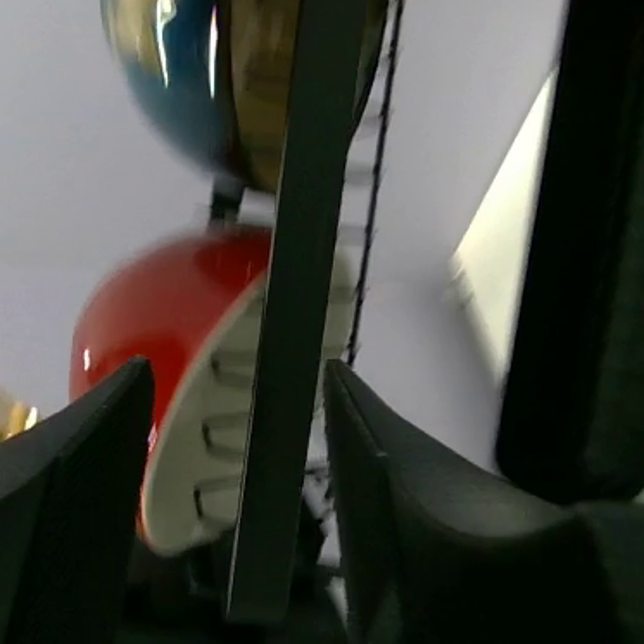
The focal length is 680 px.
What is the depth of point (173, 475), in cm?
19.2
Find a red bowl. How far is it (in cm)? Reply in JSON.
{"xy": [180, 306], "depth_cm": 19.6}
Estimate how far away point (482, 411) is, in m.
0.60
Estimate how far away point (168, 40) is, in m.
0.18
